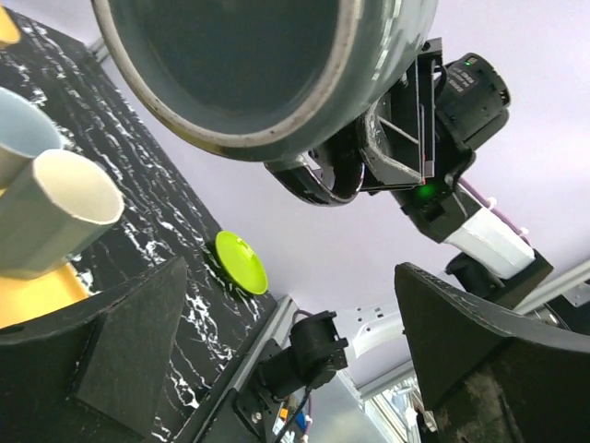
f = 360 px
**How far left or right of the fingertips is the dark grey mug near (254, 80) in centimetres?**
Left: 1.0 cm

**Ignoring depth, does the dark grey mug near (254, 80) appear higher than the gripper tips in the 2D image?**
Yes

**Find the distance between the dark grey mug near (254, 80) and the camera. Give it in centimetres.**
9.8 cm

